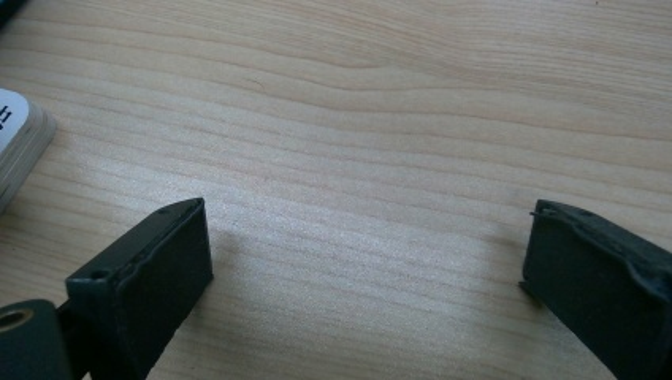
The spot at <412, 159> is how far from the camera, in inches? 4.3 inches
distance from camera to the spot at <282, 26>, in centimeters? 13.1 centimeters
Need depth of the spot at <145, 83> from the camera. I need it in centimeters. 12.3 centimeters
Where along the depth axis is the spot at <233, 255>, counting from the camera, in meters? 0.100 meters
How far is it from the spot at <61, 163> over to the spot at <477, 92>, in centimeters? 14.1 centimeters
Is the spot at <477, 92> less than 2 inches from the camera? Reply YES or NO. NO
